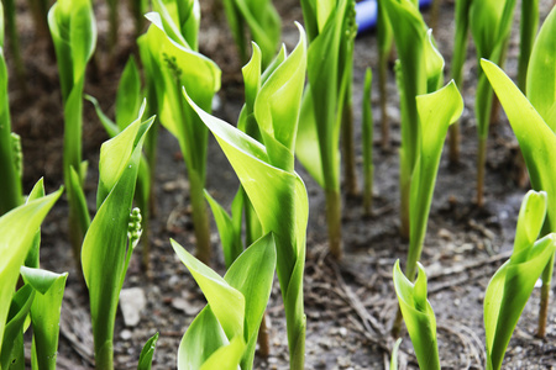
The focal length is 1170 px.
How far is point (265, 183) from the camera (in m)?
0.540
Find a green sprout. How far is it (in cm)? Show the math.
Location: (177, 111)
Edge pixels: (162, 8), (209, 259)
Size in the image = √((209 − 162)² + (259 − 8)²) = 255 px
True size ≈ 14.4 cm
Depth = focal length × true size ÷ size in the image = 1170 × 14.4 ÷ 255 = 66.1 cm
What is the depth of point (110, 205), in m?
0.558
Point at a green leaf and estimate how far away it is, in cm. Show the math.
Location: (429, 160)
Edge pixels: (409, 276), (444, 86)
Size in the image = √((444 − 409)² + (276 − 86)²) = 193 px
True size ≈ 9.9 cm
Depth = focal length × true size ÷ size in the image = 1170 × 9.9 ÷ 193 = 60.0 cm
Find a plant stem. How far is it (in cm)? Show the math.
Location: (367, 143)
Edge pixels: (367, 68), (368, 215)
Size in the image = √((368 − 367)² + (215 − 68)²) = 147 px
True size ≈ 9.4 cm
Depth = focal length × true size ÷ size in the image = 1170 × 9.4 ÷ 147 = 74.8 cm
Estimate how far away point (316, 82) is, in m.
0.663
